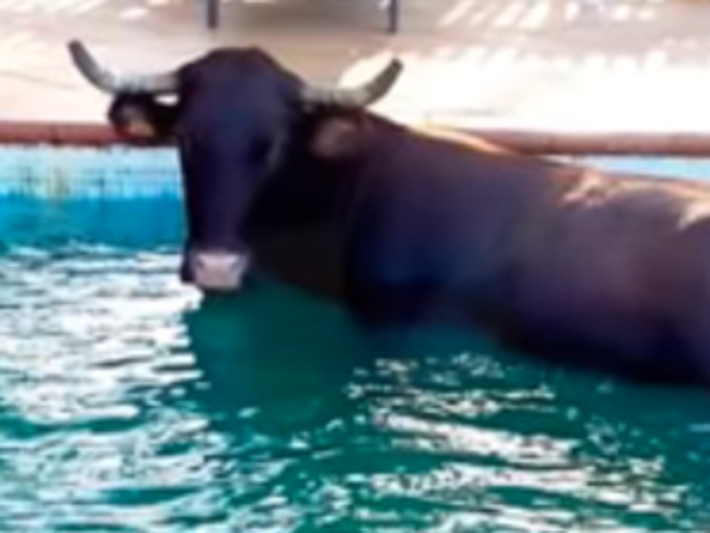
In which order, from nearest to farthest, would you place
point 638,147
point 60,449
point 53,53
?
point 60,449
point 638,147
point 53,53

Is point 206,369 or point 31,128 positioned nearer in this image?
point 206,369

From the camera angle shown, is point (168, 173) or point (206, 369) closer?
point (206, 369)

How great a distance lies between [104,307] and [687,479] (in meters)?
1.65

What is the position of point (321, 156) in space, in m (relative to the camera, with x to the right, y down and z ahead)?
(-0.08, -0.26, 4.67)

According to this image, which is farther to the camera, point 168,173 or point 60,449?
point 168,173

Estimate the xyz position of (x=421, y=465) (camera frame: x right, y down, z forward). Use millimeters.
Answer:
(135, 406, 4104)

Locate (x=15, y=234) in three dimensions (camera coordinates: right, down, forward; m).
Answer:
(-0.95, -0.09, 5.65)

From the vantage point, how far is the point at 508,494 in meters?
3.97

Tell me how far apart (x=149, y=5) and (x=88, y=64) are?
3.34 metres

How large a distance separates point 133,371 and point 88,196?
140cm

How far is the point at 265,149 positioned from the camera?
180 inches

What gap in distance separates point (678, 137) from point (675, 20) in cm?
219

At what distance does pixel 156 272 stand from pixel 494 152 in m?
1.05

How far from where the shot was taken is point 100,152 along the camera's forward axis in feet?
19.2

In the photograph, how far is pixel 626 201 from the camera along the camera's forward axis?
14.6 feet

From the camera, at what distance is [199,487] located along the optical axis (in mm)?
4010

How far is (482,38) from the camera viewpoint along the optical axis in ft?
24.1

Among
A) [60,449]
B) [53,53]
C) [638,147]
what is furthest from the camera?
[53,53]

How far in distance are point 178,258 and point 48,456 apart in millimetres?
1409

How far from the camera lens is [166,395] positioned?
175 inches

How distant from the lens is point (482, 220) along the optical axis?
4596mm

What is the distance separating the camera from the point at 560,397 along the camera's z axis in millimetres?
4370
